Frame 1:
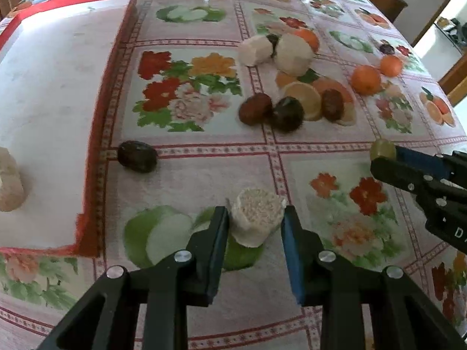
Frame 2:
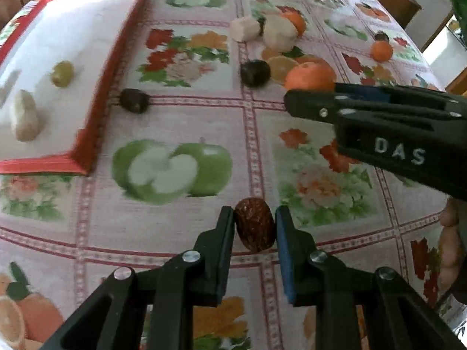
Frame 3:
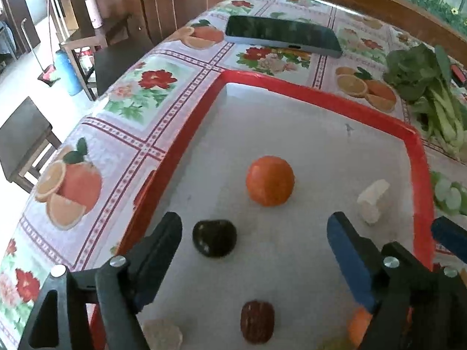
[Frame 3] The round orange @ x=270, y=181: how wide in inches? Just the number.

1.3

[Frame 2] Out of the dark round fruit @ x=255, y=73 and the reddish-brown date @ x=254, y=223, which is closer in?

reddish-brown date

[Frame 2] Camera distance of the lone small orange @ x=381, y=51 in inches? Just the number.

10.7

